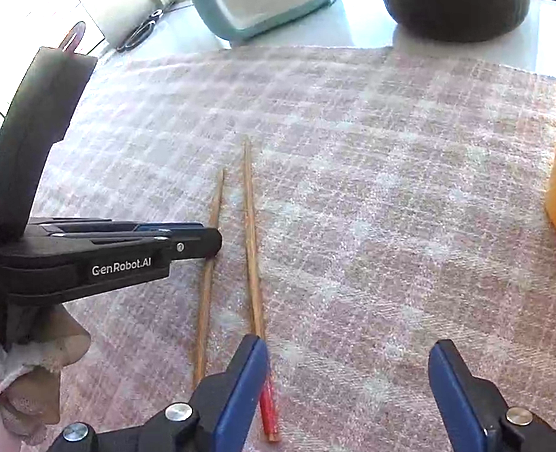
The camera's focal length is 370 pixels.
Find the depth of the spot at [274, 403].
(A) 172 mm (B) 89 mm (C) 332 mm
(A) 172 mm
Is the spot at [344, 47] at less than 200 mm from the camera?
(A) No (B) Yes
(A) No
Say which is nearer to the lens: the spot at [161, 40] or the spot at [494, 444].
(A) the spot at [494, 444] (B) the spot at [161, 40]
(A) the spot at [494, 444]
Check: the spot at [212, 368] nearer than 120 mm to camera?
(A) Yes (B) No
(B) No
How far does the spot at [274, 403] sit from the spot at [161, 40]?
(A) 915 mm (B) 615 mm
(B) 615 mm
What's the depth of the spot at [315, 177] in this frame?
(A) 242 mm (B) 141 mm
(A) 242 mm
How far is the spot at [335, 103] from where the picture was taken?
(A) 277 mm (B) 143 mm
(A) 277 mm
